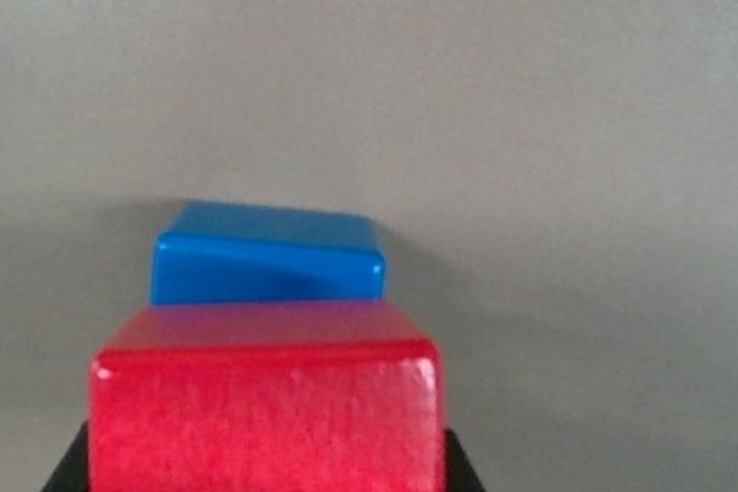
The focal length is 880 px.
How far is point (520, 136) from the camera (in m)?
0.23
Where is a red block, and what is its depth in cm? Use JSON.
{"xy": [267, 481], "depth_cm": 13.1}
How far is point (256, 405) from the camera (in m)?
0.13
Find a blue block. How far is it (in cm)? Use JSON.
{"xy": [267, 258], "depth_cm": 18.4}
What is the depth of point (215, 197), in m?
0.23
